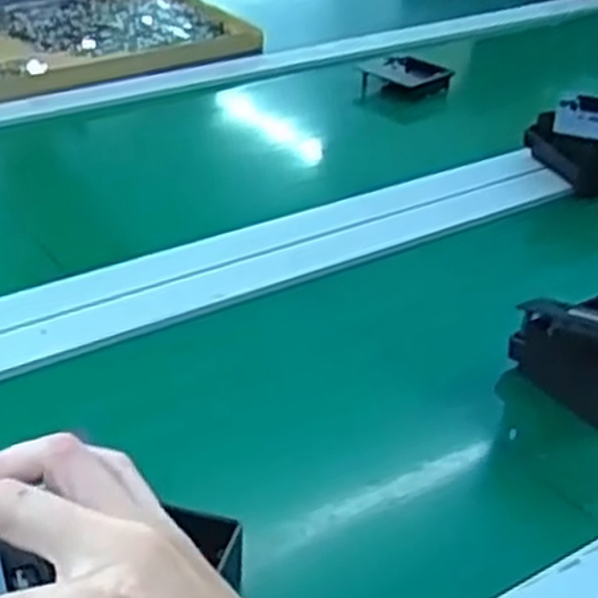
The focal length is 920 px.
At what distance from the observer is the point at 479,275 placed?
0.77m

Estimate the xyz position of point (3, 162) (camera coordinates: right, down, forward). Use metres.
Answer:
(-0.415, -0.186, 1.336)

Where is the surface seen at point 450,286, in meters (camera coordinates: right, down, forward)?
(0.122, -0.008, 0.756)

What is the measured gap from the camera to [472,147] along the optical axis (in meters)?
2.06

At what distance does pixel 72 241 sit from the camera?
4.569 feet

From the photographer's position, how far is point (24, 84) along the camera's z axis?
98.2 centimetres

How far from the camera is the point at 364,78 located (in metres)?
1.07

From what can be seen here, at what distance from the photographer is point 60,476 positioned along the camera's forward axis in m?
0.31

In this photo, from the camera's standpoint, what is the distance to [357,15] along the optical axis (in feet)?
5.31

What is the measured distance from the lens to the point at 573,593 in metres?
0.44

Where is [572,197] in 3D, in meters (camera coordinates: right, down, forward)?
(0.241, -0.086, 0.840)

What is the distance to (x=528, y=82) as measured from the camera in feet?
6.11
